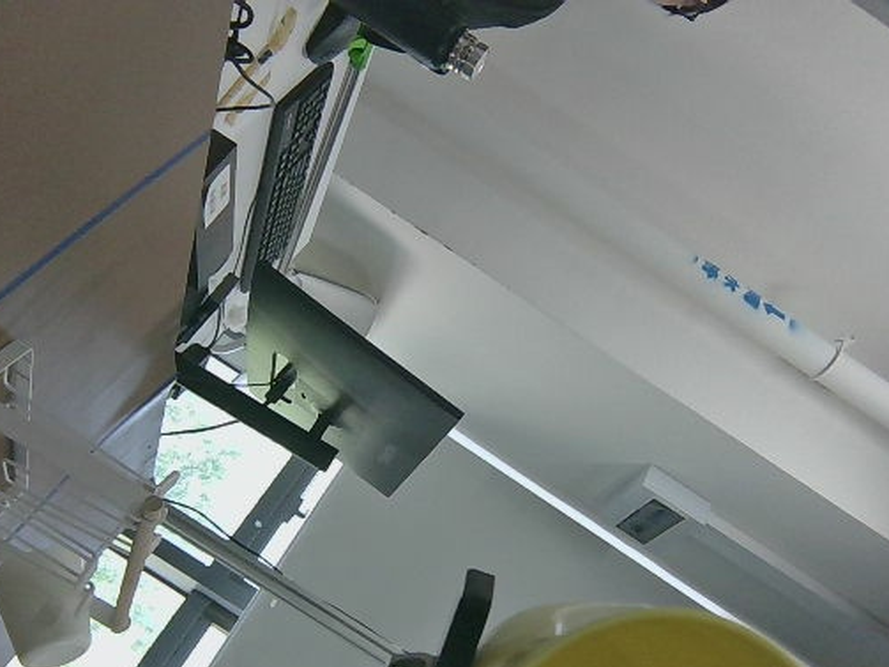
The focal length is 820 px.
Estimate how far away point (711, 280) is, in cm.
246.0
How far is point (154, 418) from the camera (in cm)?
111.3
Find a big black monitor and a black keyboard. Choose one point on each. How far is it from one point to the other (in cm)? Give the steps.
Big black monitor: pixel (334, 397), depth ≈ 117.8 cm
Black keyboard: pixel (296, 119), depth ≈ 119.5 cm
Difference across the image ≈ 40.9 cm
Depth difference = 119.5 − 117.8 = 1.7 cm
Distance = √(difference across the image² + depth difference²) = √(40.9² + 1.7²) = 40.9 cm
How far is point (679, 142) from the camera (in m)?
2.595
